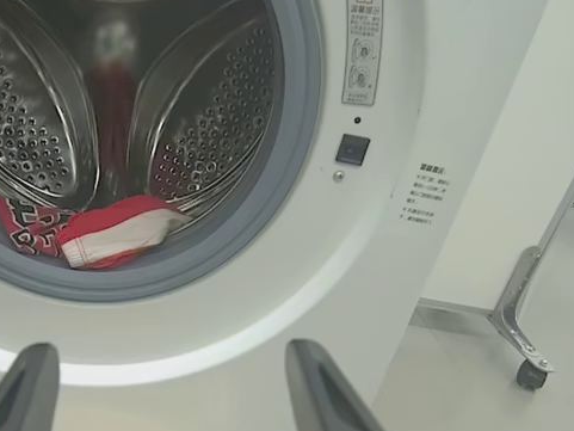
the spot at pixel column 485, row 88 camera range:
0.417 m
depth difference (the spot at pixel column 148, row 56 farther than the spot at pixel column 411, row 185):
0.179 m
est. distance the spot at pixel column 148, row 56 to the spot at pixel column 390, row 159:
0.309 m
the spot at pixel column 186, row 338 depth (from camera):
0.459 m
the spot at pixel column 390, row 159 depth from viewpoint:
0.431 m
lens-to-spot at pixel column 462, row 100 distance:
0.417 m
